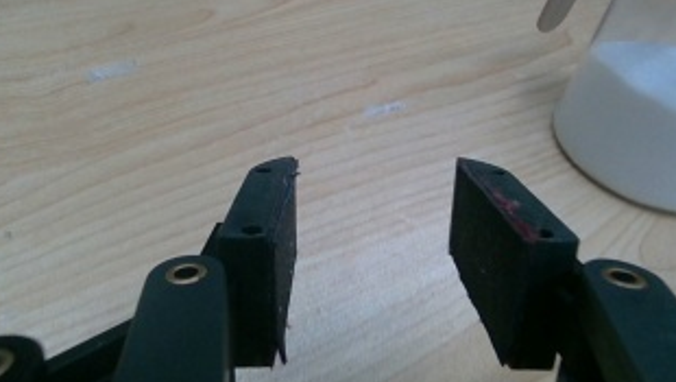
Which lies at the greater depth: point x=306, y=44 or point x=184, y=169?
Point x=306, y=44
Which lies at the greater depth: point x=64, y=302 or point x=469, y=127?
Point x=469, y=127
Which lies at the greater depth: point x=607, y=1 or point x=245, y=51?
Point x=607, y=1
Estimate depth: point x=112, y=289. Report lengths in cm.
14 cm
